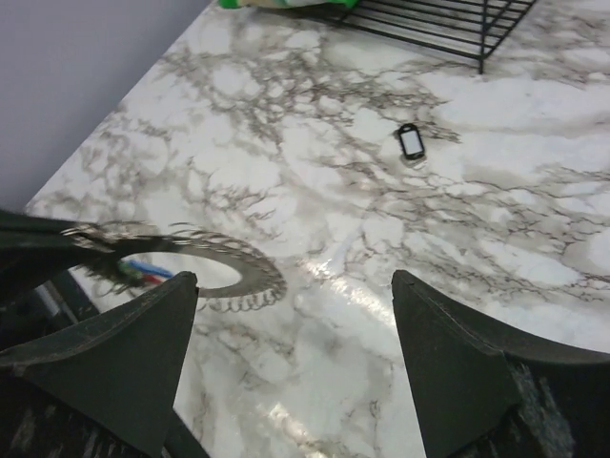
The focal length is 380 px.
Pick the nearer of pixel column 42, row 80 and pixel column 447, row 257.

Out of pixel column 42, row 80 and pixel column 447, row 257, closest to the camera is pixel column 447, row 257.

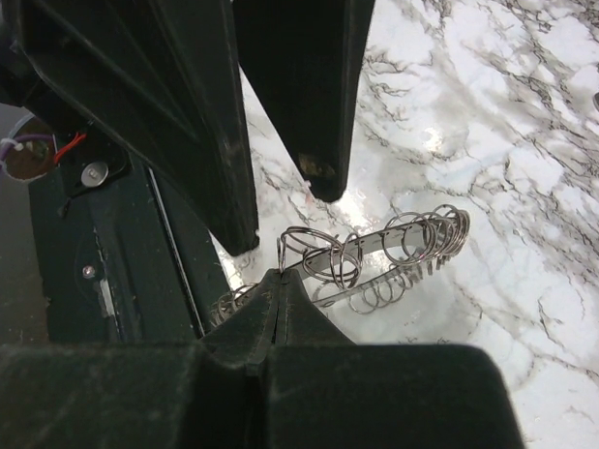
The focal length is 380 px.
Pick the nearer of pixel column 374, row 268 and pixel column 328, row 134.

Out of pixel column 374, row 268 and pixel column 328, row 134, closest to the camera is pixel column 328, row 134.

